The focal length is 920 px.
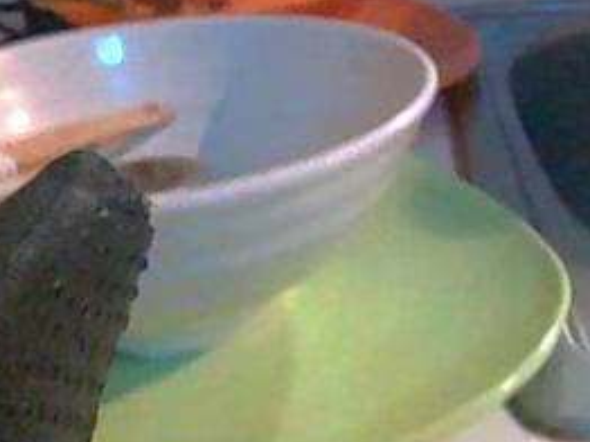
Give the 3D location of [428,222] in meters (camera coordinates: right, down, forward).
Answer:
(0.043, 0.000, 0.294)

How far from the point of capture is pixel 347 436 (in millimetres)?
212

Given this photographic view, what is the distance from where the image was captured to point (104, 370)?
94mm

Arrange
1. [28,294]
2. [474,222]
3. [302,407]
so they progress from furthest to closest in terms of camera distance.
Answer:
[474,222], [302,407], [28,294]

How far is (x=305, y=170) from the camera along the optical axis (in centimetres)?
19.3

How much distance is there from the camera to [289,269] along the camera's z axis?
0.711 ft

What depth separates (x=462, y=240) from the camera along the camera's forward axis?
0.281 m

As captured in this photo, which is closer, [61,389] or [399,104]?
[61,389]

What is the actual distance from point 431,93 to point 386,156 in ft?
0.072

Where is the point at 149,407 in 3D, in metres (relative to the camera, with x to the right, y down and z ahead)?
(-0.035, 0.045, 0.228)

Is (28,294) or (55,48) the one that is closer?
(28,294)

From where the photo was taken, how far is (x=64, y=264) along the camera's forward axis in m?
0.082

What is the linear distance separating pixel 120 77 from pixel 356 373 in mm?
140

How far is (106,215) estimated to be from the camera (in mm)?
93

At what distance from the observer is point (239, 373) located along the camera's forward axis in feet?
0.772

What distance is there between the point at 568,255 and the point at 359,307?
77 mm

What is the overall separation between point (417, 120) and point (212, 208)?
59 mm

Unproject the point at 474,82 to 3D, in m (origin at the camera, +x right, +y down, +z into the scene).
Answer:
(0.092, -0.071, 0.457)

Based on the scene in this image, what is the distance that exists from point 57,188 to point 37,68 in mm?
226

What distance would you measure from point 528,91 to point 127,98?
0.858 feet

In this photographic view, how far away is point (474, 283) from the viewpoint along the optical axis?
259 millimetres

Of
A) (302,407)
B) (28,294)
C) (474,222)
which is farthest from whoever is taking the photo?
(474,222)
